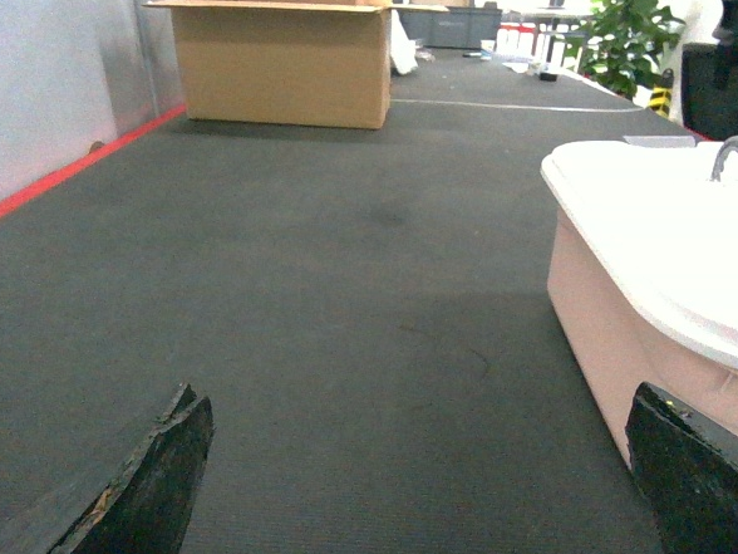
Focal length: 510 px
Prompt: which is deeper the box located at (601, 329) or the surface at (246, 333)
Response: That's the surface at (246, 333).

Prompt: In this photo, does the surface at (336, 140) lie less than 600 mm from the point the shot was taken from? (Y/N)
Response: N

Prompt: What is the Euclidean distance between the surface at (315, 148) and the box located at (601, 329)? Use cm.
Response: It's about 75.7 cm.

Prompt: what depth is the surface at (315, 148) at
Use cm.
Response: Maybe 101.2 cm.

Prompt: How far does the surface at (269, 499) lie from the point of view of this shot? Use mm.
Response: That's 323 mm.

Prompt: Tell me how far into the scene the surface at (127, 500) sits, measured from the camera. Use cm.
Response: 7.1 cm from the camera.

